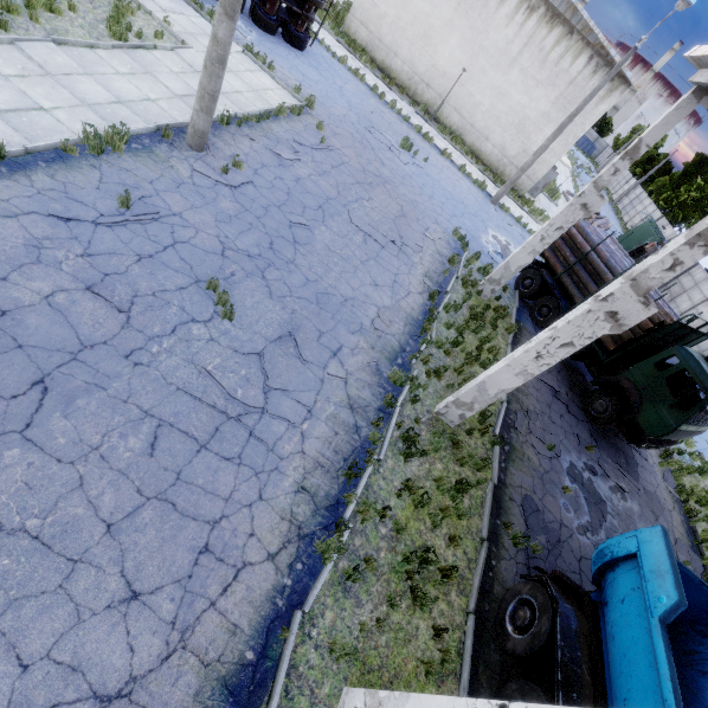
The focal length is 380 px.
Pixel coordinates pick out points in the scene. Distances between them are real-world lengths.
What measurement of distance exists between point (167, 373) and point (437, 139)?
24004 millimetres

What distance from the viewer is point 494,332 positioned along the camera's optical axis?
41.3 ft

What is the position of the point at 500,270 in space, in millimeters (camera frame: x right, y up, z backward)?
(5355, 3032, -13787)

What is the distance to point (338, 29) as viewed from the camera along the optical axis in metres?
26.3

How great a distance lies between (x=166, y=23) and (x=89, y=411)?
14.5 m

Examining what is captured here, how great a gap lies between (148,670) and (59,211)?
7.48 metres

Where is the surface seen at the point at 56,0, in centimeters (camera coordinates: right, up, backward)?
(-774, 920, -1025)

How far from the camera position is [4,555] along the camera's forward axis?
4296 mm

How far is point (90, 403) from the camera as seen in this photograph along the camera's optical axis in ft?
18.4

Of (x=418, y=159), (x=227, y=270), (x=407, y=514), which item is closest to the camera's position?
(x=407, y=514)

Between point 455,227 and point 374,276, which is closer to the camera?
point 374,276

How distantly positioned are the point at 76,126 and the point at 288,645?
11.0 meters

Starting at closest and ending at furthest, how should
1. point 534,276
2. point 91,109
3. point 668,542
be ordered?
point 668,542, point 91,109, point 534,276

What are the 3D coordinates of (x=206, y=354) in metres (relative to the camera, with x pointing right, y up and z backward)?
(-2.71, -0.02, -7.05)

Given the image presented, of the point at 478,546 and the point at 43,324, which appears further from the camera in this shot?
the point at 478,546

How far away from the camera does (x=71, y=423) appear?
5.35 metres

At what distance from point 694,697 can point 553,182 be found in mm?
40439

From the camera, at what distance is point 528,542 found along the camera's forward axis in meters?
8.50

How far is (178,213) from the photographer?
8703mm

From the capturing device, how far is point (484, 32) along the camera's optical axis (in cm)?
2280

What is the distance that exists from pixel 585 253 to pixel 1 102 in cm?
1690

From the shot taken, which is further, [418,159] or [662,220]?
[662,220]

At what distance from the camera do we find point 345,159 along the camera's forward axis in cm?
1509
